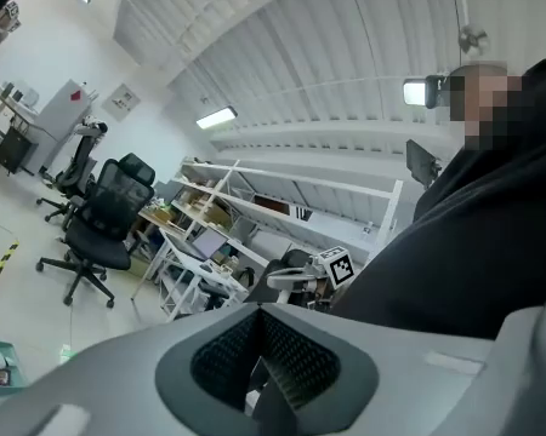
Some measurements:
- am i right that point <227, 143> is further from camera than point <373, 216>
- Yep.
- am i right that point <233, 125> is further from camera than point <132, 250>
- Yep.
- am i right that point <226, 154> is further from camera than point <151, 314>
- Yep.
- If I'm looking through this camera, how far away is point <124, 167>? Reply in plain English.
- It's 128 centimeters away.
